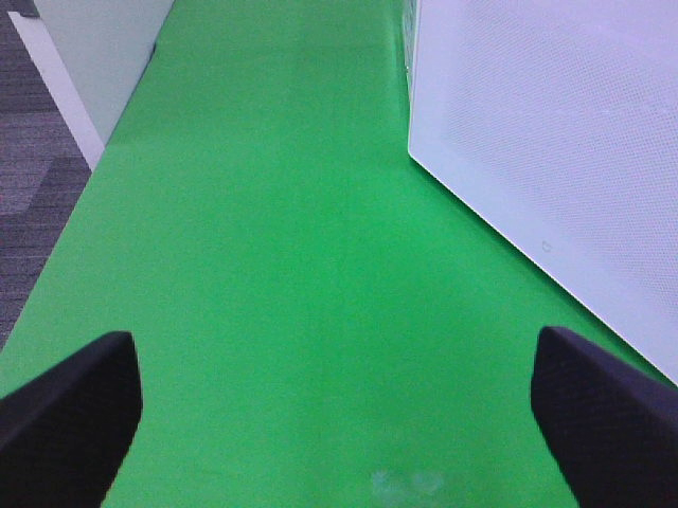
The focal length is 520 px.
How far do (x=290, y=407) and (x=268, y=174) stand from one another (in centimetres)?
24.5

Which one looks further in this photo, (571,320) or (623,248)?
(571,320)

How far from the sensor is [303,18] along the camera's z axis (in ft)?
2.391

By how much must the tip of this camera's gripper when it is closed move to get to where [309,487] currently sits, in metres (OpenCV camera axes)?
(-0.017, 0.131, 0.212)

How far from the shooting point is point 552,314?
404 millimetres

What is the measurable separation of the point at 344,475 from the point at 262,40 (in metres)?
0.556

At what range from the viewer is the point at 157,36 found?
2.342ft

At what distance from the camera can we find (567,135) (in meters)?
0.343

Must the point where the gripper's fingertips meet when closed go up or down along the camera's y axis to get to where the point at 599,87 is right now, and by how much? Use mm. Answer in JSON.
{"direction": "up", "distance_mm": 116}

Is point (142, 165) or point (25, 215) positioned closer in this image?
point (142, 165)

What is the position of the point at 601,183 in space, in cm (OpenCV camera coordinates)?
(16.9, -3.0, 33.6)

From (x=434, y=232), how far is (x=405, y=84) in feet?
0.749

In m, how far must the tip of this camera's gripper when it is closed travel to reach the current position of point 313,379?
0.271

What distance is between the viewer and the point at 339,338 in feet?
1.316

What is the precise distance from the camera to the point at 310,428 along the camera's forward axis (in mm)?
357

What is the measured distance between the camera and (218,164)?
54.2cm

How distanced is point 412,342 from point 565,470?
0.948 ft

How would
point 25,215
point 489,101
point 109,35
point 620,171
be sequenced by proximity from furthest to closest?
1. point 25,215
2. point 109,35
3. point 489,101
4. point 620,171

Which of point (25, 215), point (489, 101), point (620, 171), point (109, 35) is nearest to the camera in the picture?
point (620, 171)

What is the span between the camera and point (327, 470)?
1.113 ft

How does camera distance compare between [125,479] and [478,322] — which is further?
[478,322]

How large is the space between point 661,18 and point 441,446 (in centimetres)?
27.6

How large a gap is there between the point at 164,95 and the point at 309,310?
0.357 metres

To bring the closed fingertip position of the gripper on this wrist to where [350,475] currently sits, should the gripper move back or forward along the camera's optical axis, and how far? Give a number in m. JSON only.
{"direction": "forward", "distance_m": 0.215}

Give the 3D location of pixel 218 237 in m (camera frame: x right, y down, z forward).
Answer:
(-0.108, 0.006, 0.476)

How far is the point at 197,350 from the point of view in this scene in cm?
40.1

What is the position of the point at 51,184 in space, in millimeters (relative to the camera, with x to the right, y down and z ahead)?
(-767, -125, 1416)
